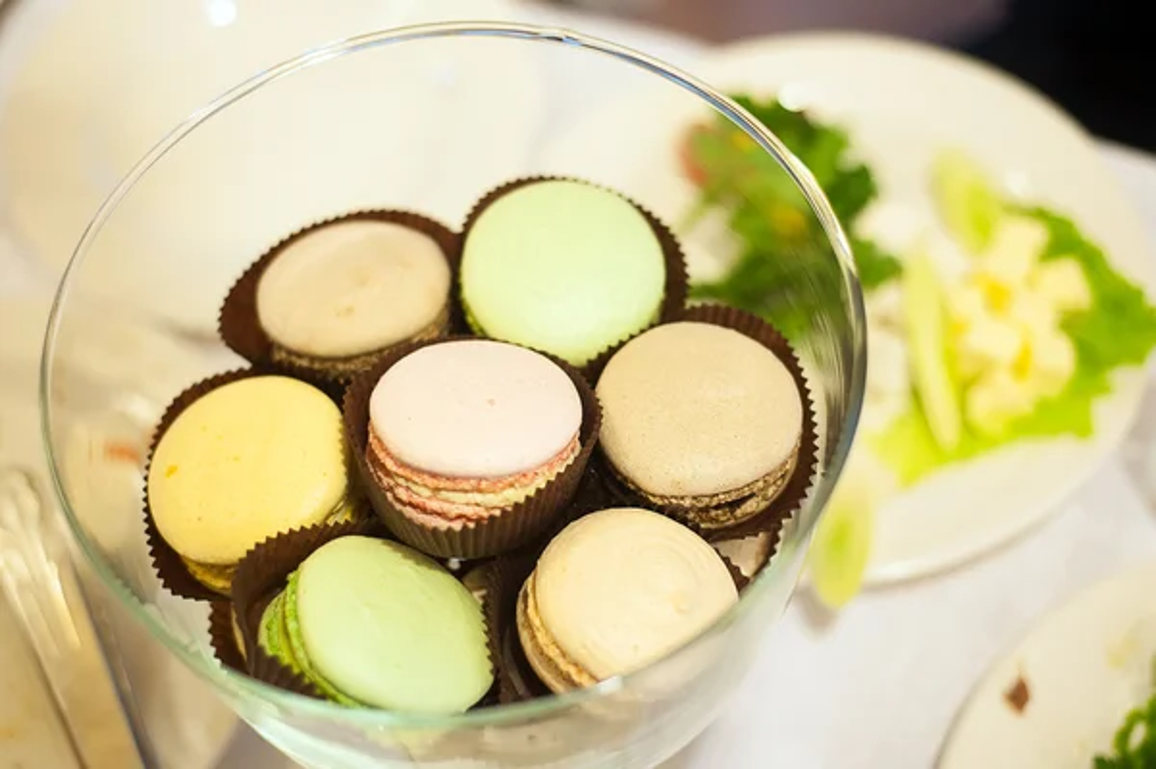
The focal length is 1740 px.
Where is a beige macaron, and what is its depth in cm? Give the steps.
Position in the image: (619, 596)
Opposite edges: (521, 640), (715, 552)
Size in the image = sqrt((715 - 521)^2 + (640 - 552)^2) = 213 px
True size ≈ 4.3 cm
Depth = focal length * true size / size in the image = 1740 * 4.3 / 213 = 35.1 cm
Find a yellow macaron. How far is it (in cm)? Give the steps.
Position in the image: (247, 473)
Opposite edges: (164, 538), (332, 401)
Size in the image = sqrt((332 - 164)^2 + (538 - 401)^2) = 217 px
True size ≈ 4.7 cm
Depth = focal length * true size / size in the image = 1740 * 4.7 / 217 = 37.7 cm
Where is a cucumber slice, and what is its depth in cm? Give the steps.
Position in the image: (931, 351)
Opposite edges: (916, 257), (946, 450)
Size in the image = sqrt((946 - 916)^2 + (450 - 257)^2) = 195 px
True size ≈ 5.6 cm
Depth = focal length * true size / size in the image = 1740 * 5.6 / 195 = 50.0 cm
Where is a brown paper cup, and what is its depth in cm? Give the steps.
Position in the image: (496, 525)
Opposite edges: (351, 448), (569, 502)
Size in the image = sqrt((569 - 351)^2 + (502 - 448)^2) = 225 px
True size ≈ 4.7 cm
Depth = focal length * true size / size in the image = 1740 * 4.7 / 225 = 36.3 cm
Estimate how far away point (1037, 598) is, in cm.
44.1
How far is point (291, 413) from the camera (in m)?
0.382
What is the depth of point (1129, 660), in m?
0.413
